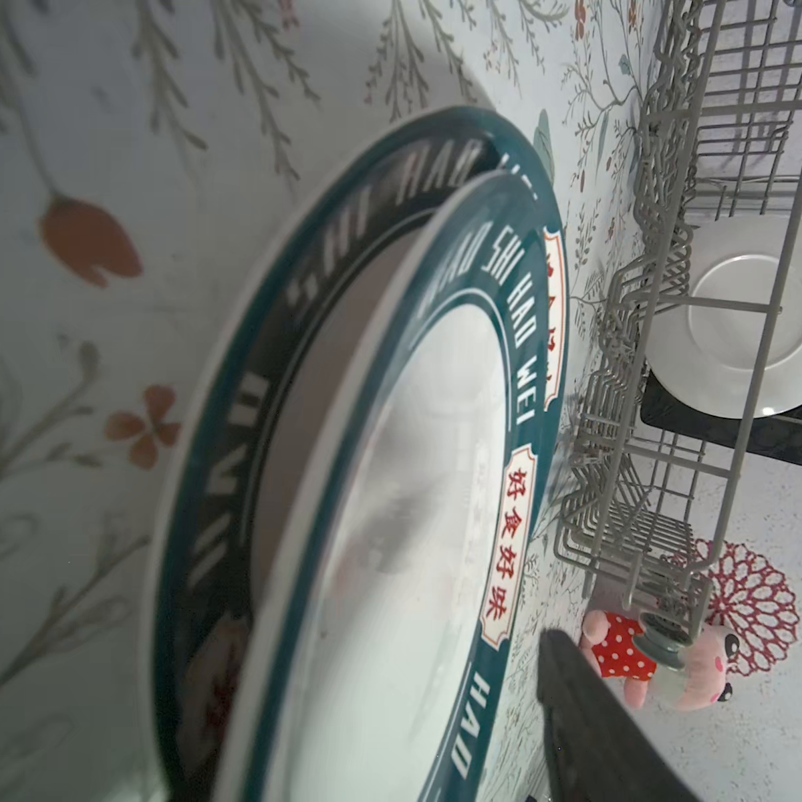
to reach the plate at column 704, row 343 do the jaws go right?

Yes.

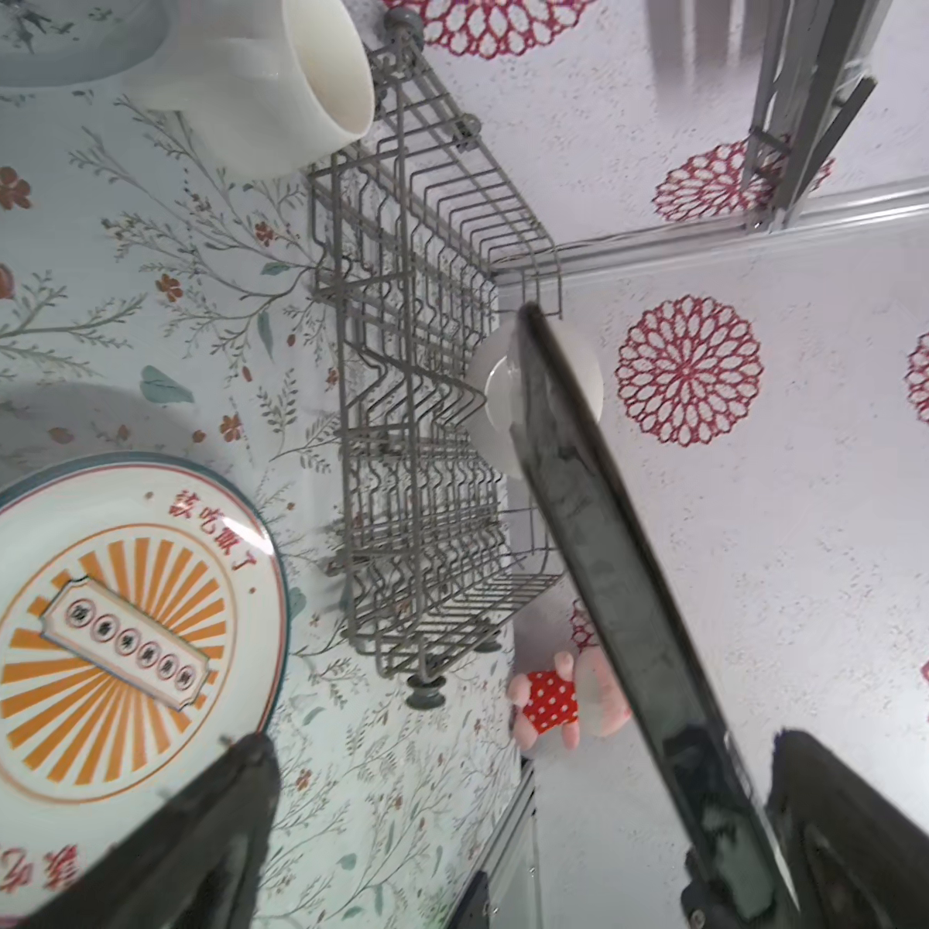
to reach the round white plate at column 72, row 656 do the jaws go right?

No.

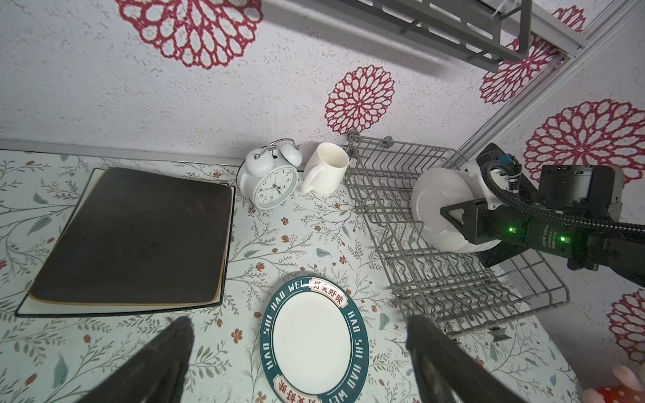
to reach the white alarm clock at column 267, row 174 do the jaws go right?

No.

